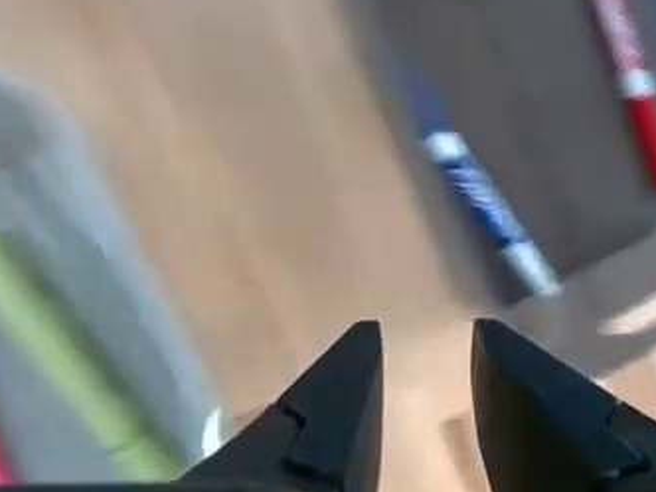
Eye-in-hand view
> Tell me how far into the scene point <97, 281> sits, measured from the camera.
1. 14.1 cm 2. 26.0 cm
2
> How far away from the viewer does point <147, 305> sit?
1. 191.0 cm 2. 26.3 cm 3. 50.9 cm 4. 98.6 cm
2
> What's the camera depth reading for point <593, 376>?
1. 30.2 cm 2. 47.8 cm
1
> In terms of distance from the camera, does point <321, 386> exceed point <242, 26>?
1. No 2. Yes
1
